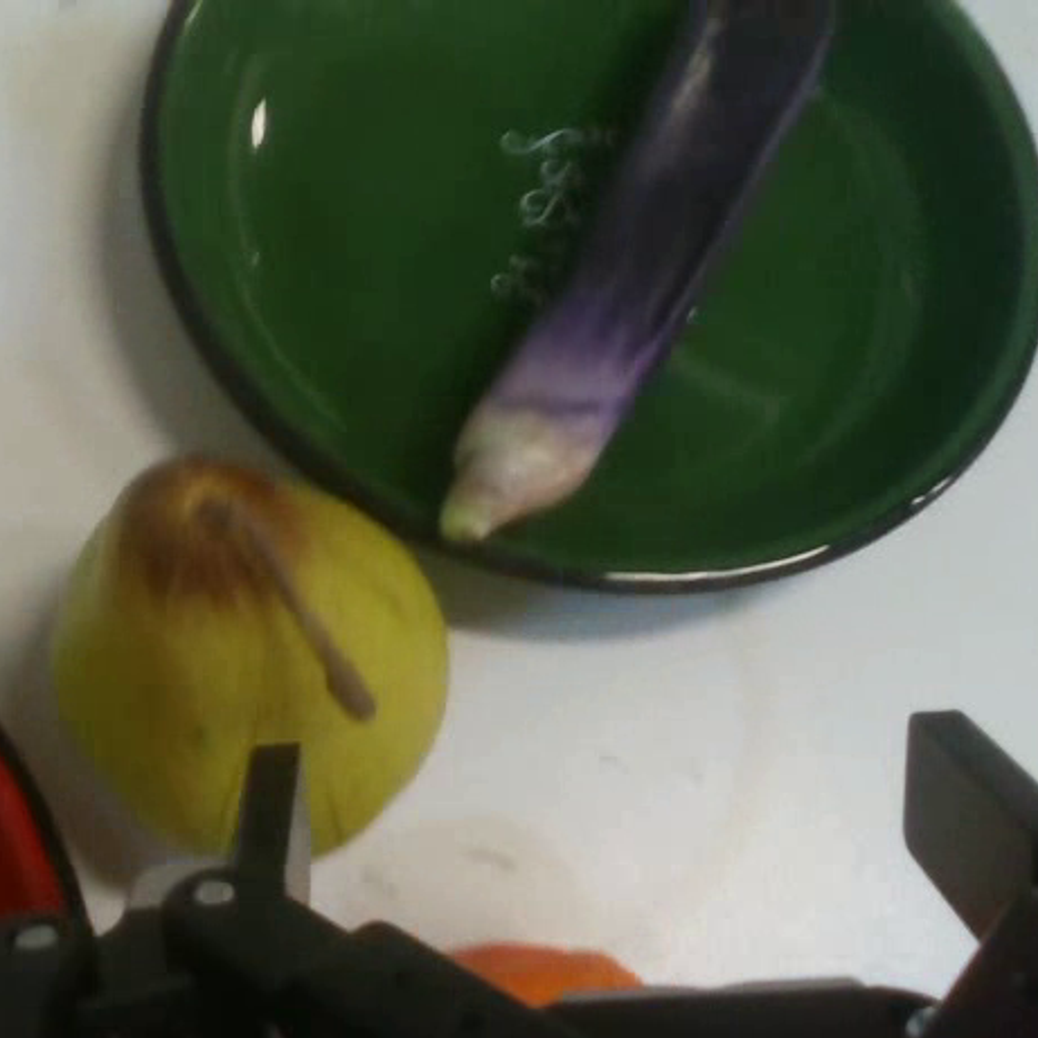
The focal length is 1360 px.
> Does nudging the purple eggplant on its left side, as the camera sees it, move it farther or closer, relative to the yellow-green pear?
Farther.
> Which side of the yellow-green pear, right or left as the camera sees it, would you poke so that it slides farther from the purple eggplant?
Right.
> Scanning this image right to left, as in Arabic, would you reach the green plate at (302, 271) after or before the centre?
After.
